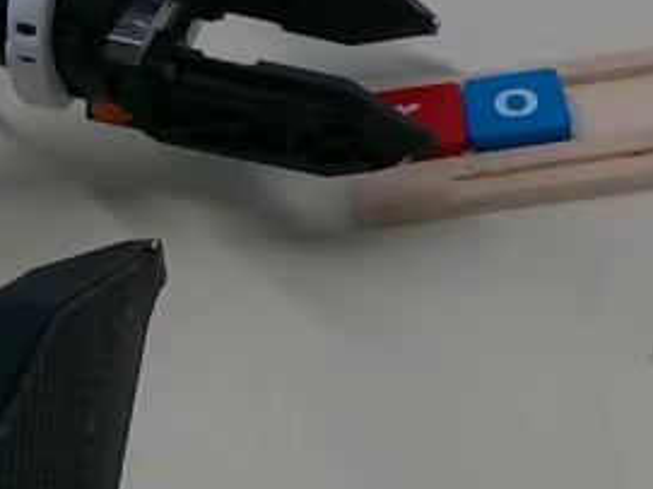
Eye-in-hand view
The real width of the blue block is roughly 1.2in.
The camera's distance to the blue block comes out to 11.3in.
